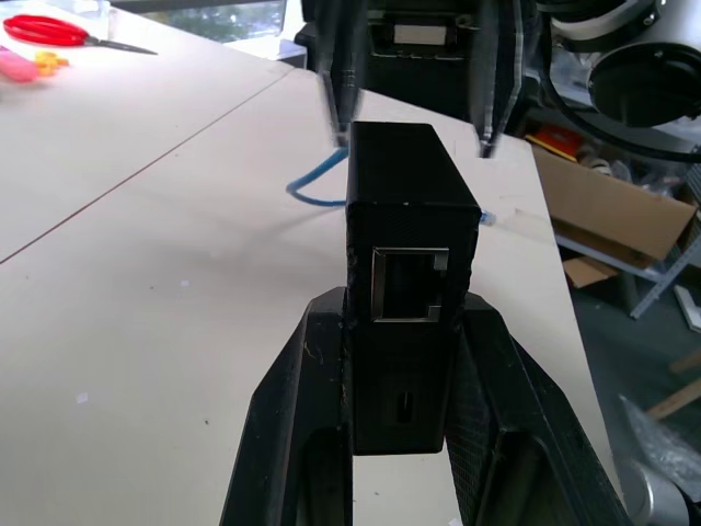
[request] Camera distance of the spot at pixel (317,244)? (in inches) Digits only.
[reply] 13.5
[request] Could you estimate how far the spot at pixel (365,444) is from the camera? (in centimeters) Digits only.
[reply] 8.8
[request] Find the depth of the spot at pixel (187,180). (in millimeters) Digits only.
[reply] 372
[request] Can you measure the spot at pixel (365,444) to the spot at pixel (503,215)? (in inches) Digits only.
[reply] 16.5
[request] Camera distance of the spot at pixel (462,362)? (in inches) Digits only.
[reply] 2.9
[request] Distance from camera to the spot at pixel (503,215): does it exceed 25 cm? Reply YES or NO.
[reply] YES
